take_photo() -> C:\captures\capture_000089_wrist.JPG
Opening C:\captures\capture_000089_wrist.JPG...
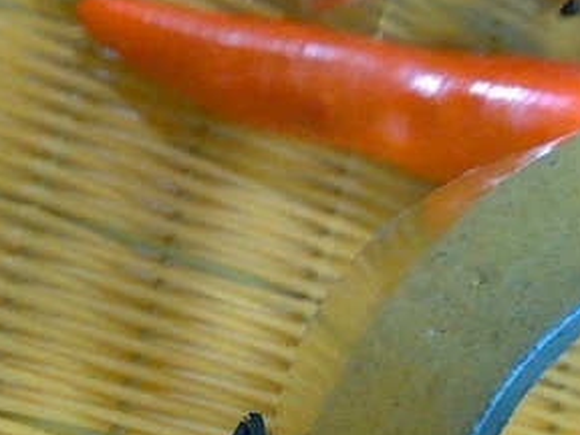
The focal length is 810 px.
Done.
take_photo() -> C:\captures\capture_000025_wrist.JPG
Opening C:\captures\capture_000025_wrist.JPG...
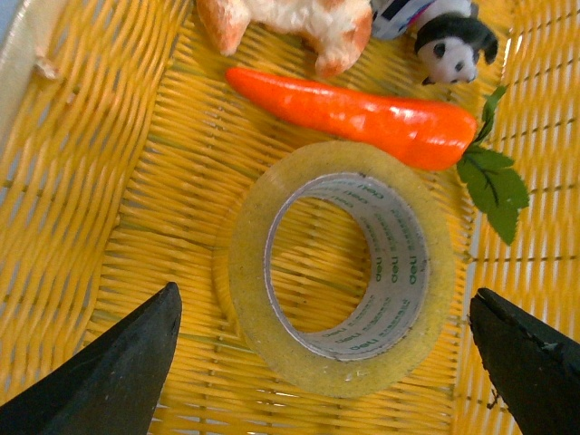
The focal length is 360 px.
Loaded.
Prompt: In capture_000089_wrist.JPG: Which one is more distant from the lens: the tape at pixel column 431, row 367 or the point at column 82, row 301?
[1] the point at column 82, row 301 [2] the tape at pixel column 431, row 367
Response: 1

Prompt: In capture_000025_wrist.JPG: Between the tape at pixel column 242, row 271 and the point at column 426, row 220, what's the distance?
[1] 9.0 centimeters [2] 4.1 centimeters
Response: 1

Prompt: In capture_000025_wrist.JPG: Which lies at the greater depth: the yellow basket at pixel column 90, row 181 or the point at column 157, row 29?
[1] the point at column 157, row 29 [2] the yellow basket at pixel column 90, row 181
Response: 1

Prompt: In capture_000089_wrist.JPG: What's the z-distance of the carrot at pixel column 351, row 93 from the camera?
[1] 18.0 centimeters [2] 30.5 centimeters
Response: 1

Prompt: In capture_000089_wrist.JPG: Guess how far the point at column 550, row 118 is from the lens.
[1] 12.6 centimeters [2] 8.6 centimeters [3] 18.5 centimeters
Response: 3

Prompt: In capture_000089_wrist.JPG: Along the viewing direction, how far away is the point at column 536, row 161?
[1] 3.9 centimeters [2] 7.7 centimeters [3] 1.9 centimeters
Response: 2

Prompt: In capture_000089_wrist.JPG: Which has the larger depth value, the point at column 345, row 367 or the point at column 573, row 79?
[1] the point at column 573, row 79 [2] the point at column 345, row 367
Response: 1

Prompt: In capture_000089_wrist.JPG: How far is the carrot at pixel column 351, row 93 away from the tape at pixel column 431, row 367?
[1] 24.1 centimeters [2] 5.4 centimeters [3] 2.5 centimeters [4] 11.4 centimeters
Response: 4

